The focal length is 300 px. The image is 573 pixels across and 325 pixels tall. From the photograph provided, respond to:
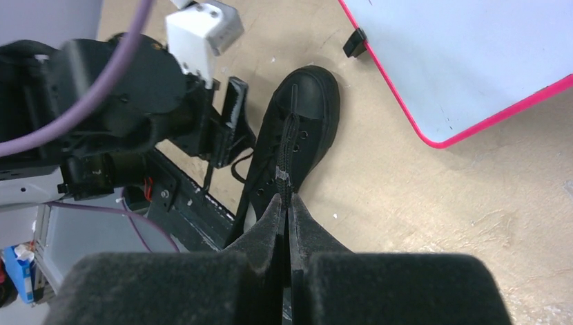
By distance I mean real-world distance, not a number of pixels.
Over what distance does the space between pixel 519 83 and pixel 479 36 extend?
1.40 inches

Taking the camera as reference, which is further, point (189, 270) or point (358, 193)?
point (358, 193)

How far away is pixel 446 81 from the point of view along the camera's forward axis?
0.218 metres

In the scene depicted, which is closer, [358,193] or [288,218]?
[288,218]

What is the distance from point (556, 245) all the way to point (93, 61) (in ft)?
1.250

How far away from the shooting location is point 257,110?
15.96 inches

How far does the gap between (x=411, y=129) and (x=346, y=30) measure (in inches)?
5.11

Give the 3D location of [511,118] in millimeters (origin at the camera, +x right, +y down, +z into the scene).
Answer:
(201, -39, 262)

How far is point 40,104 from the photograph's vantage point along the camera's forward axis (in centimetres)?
21.0

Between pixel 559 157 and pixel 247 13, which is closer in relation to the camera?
pixel 559 157

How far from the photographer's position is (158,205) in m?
0.529

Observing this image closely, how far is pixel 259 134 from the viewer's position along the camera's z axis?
381 millimetres

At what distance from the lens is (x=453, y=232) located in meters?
0.296

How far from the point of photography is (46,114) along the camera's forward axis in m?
0.209

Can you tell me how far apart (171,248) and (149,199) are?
9.7 centimetres

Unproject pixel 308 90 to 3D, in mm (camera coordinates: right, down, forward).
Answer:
(24, -76, 318)

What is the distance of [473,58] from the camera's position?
186mm

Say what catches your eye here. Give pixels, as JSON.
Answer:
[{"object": "lace", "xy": [287, 163]}]
